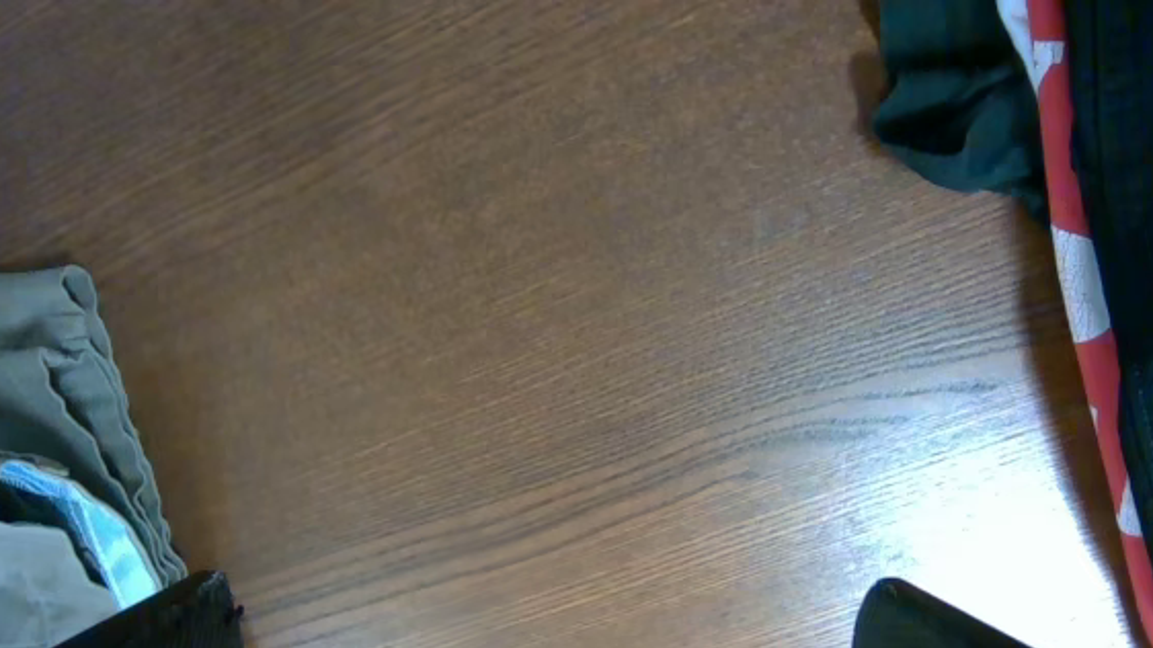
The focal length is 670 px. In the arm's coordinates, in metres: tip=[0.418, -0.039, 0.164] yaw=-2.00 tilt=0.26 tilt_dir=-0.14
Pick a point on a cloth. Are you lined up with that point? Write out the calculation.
Cloth: at (7, 372)
Going straight down, the gripper lands at: (581, 376)
Error right in the image ≈ -0.247 m
Error up in the image ≈ -0.003 m
Image right, in the arm's axes = (cos(yaw), sin(yaw)) = (cos(-2.00), sin(-2.00)) = (-0.416, -0.909)
Image up, in the arm's axes = (-sin(yaw), cos(yaw)) = (0.909, -0.416)
Move = error right · image right + error up · image up = -0.247 · (-0.416, -0.909) + (-0.003) · (0.909, -0.416) = (0.100, 0.226) m
New position = tip + move = (0.418, -0.039) + (0.100, 0.226) = (0.518, 0.187) m
Distance to move = √(0.100² + 0.226²) = 0.247 m
Lined up (within 0.02 m)? 0.247 ≥ 0.02, so no
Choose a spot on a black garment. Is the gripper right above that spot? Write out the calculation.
Black garment: at (955, 122)
Going straight down, the gripper lands at: (581, 376)
Error right in the image ≈ 0.126 m
Error up in the image ≈ 0.094 m
Image right, in the arm's axes = (cos(yaw), sin(yaw)) = (cos(-2.00), sin(-2.00)) = (-0.416, -0.909)
Image up, in the arm's axes = (-sin(yaw), cos(yaw)) = (0.909, -0.416)
Move = error right · image right + error up · image up = 0.126 · (-0.416, -0.909) + 0.094 · (0.909, -0.416) = (0.033, -0.154) m
New position = tip + move = (0.418, -0.039) + (0.033, -0.154) = (0.451, -0.193) m
Distance to move = √(0.033² + (-0.154)²) = 0.157 m
Lined up (within 0.02 m)? 0.157 ≥ 0.02, so no
